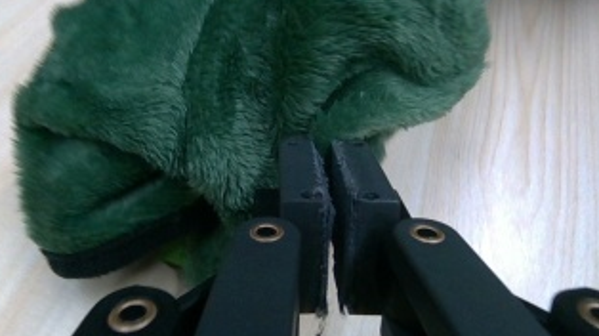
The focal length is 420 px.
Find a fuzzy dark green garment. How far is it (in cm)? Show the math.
Position in the image: (262, 25)
Opposite edges: (15, 100), (486, 24)
Size in pixels = √((486 - 15)² + (100 - 24)²) = 477 px
Real size ≈ 12.3 cm
Depth = focal length · real size / size in pixels = 420 · 12.3 / 477 = 10.8 cm
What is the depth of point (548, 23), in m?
0.222
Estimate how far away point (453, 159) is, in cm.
16.7
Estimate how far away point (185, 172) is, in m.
0.106
